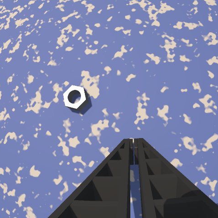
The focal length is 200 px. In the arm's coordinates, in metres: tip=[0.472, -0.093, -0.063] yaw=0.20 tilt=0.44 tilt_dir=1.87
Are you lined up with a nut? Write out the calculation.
Nut: at (71, 94)
Where the gripper would land: (133, 146)
Error right in the picture ≈ -0.044 m
Error up in the picture ≈ 0.040 m
Picture right, in the arm's axes = (cos(yaw), sin(yaw)) = (cos(0.20), sin(0.20)) = (0.980, 0.199)
Picture up, in the arm's axes = (-sin(yaw), cos(yaw)) = (-0.199, 0.980)
Move = error right × picture right + error up × picture up = -0.044 × (0.980, 0.199) + 0.040 × (-0.199, 0.980) = (-0.051, 0.030) m
Target = tip + move = (0.472, -0.093) + (-0.051, 0.030) = (0.421, -0.063) m
Length of the move = √((-0.051)² + 0.030²) = 0.059 m
Lined up (within 0.02 m)? 0.059 ≥ 0.02, so no
